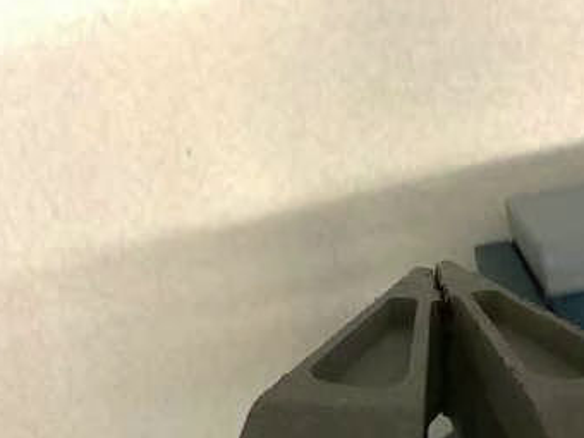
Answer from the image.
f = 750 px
Q: From where this photo was taken, how far away is the surface at (447, 304)?
1. 12cm 2. 25cm
A: 1
Q: From where this photo was taken, how far away is the surface at (210, 406)?
1. 23cm 2. 34cm 3. 16cm
A: 1
Q: From where this photo was taken, how far away is the surface at (402, 335)?
1. 11cm 2. 16cm
A: 1
Q: From where this photo was taken, how far away is the surface at (24, 198)?
1. 13cm 2. 24cm
A: 2
Q: From where this photo was taken, how far away is the surface at (365, 425)?
1. 8cm 2. 15cm 3. 4cm
A: 1
Q: Judging from the image, how far is the surface at (447, 304) from the surface at (210, 406)?
1. 24cm 2. 13cm
A: 2
Q: Find the distance between the surface at (402, 335) and the surface at (365, 425). [cm] Round it.
A: 3cm.
